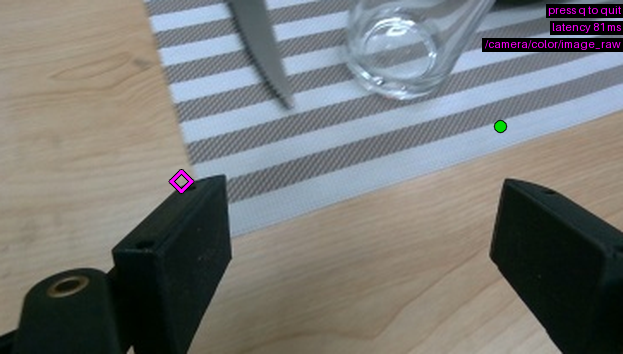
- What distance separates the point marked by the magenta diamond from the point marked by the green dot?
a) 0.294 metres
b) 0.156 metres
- b)
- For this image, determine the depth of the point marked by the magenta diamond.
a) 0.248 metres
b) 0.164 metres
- b)
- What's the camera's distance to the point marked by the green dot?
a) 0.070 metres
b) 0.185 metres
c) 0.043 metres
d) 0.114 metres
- b)
